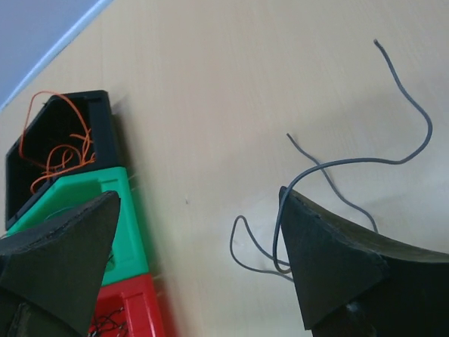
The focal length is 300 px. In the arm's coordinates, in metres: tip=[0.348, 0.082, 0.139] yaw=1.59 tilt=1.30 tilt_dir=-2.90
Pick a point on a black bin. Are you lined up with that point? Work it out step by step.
Black bin: at (57, 121)
Spot straight below the gripper: (293, 220)
Error right in the image ≈ -0.286 m
Error up in the image ≈ 0.152 m
Image right, in the arm's axes = (cos(yaw), sin(yaw)) = (cos(1.59), sin(1.59)) = (-0.019, 1.000)
Image up, in the arm's axes = (-sin(yaw), cos(yaw)) = (-1.000, -0.019)
Move = error right × image right + error up × image up = -0.286 × (-0.019, 1.000) + 0.152 × (-1.000, -0.019) = (-0.147, -0.289) m
Target = tip + move = (0.348, 0.082) + (-0.147, -0.289) = (0.201, -0.207) m
Distance to move = √((-0.147)² + (-0.289)²) = 0.324 m
Lined up (within 0.02 m)? 0.324 ≥ 0.02, so no
